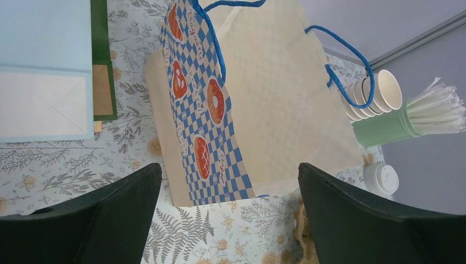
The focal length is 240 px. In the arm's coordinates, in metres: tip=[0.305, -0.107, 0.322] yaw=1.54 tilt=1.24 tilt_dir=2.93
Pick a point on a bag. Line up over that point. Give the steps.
Bag: at (251, 119)
Going straight down, the gripper lands at: (146, 195)
Gap right in the picture ≈ 0.157 m
Gap up in the picture ≈ 0.139 m
Picture right, in the arm's axes = (cos(yaw), sin(yaw)) = (cos(1.54), sin(1.54)) = (0.031, 1.000)
Picture up, in the arm's axes = (-sin(yaw), cos(yaw)) = (-1.000, 0.031)
Move = gap right · picture right + gap up · picture up = 0.157 · (0.031, 1.000) + 0.139 · (-1.000, 0.031) = (-0.134, 0.161) m
Goal = tip + move = (0.305, -0.107) + (-0.134, 0.161) = (0.171, 0.054) m
Distance to move = √((-0.134)² + 0.161²) = 0.209 m
Lined up before moving (within 0.02 m)? 0.209 ≥ 0.02, so no
